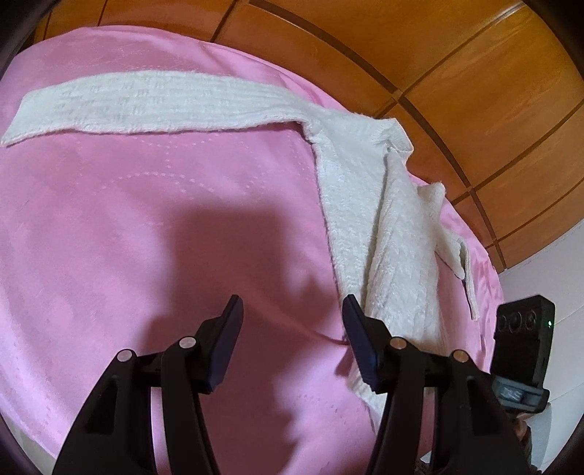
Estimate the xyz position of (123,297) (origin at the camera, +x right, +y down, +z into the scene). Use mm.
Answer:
(-85, 26, 90)

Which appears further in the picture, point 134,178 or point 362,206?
point 362,206

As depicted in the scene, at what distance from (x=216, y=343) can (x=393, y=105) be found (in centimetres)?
49.3

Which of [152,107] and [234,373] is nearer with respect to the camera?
[234,373]

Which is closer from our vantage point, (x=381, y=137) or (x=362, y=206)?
(x=362, y=206)

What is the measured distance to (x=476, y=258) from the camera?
1.897 feet

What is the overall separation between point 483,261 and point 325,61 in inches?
33.41

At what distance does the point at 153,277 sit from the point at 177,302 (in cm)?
1.9

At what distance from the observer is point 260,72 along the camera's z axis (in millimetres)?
269

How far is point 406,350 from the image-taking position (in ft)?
0.219

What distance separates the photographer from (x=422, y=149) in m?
0.427

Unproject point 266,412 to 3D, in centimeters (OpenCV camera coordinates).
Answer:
(-1.3, 9.5, 10.2)

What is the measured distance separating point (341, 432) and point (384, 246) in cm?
17.1

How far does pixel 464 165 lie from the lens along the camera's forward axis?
0.425 m

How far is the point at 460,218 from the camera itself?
54.1 cm

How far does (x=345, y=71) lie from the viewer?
0.321 meters

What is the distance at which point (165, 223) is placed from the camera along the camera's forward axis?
119 millimetres
